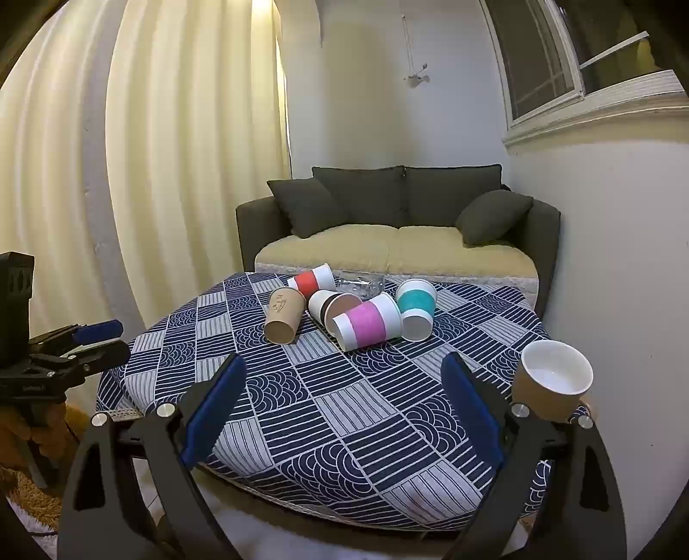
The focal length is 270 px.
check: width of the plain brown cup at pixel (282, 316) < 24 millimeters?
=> no
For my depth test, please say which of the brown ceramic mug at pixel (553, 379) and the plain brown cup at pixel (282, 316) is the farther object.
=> It would be the plain brown cup.
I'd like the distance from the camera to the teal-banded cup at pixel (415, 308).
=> The camera is 387 millimeters from the teal-banded cup at pixel (415, 308).
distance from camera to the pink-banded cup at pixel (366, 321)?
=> It's about 372 millimeters away.
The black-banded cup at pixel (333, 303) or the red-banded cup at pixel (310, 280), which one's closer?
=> the black-banded cup
